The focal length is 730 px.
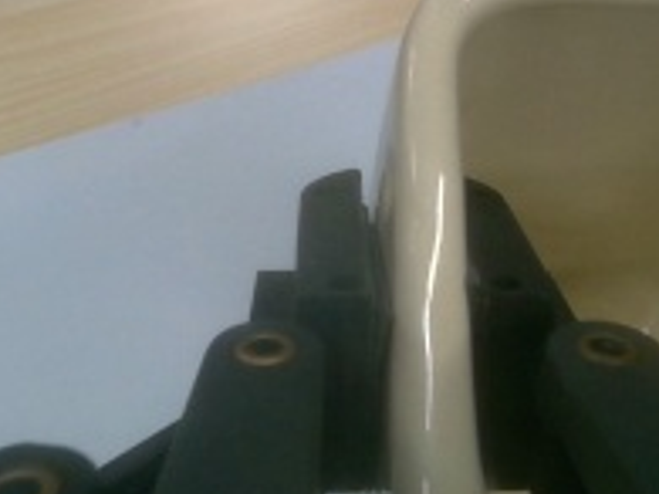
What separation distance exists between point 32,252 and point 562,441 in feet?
0.575

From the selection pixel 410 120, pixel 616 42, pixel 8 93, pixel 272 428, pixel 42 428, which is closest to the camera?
pixel 272 428

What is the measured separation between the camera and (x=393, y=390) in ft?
0.260

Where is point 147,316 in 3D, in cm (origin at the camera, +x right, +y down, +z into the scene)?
(-5.0, 1.9, 20.4)

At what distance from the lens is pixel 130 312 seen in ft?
0.667

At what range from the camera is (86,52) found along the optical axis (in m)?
0.273

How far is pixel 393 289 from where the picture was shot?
8.4 centimetres

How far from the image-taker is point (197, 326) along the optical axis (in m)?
0.204

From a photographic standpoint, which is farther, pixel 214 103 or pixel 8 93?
pixel 8 93

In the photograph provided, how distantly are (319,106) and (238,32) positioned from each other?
0.067m

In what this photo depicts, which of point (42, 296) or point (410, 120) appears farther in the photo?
point (42, 296)

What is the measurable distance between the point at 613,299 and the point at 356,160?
89 millimetres

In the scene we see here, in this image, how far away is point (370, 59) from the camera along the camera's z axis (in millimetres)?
254

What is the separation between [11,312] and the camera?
0.200m

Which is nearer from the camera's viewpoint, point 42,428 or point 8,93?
point 42,428

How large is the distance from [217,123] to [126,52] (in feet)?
0.222

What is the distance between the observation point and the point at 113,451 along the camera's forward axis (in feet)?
0.613

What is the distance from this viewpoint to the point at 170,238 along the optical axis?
0.214 metres

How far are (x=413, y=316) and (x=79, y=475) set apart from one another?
3.7cm

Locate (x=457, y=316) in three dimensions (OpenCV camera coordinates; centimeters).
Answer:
(1.4, 0.7, 8.1)

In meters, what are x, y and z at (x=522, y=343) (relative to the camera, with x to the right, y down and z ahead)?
(0.021, 0.010, 0.081)

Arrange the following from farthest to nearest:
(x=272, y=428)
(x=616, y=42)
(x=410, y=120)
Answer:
(x=616, y=42), (x=410, y=120), (x=272, y=428)

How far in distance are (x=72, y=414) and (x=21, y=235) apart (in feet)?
0.182
